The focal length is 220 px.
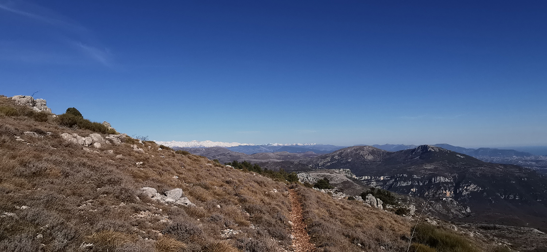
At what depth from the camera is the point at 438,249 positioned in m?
11.3

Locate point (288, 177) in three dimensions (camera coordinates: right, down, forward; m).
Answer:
(3.45, 12.01, 50.44)

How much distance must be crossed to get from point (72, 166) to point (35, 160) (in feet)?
4.14

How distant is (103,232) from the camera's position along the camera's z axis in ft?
19.2

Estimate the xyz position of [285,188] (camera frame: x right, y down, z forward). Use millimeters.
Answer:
(1439, 7659, 26219)

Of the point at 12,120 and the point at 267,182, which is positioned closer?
the point at 12,120

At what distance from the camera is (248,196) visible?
16.1 metres

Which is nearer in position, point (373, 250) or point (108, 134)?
point (373, 250)

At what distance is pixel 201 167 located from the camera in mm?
21703

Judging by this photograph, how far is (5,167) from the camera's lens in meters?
7.90

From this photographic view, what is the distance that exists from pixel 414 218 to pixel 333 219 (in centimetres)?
2878

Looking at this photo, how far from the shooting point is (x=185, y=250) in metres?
6.62

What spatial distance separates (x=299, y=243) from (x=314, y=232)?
1.66 m

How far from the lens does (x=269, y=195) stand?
18938 millimetres

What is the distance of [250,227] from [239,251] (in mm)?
3230

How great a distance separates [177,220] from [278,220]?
6.51 m

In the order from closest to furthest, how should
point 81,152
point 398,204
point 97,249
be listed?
1. point 97,249
2. point 81,152
3. point 398,204

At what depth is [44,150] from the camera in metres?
11.2

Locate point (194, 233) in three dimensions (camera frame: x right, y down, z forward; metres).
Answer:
(-2.84, 3.90, 7.80)

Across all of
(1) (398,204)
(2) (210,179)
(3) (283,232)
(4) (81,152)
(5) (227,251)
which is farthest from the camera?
(1) (398,204)

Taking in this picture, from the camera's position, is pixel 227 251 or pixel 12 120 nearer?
pixel 227 251

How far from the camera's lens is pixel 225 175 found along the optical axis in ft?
69.7

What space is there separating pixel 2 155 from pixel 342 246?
15.6 metres
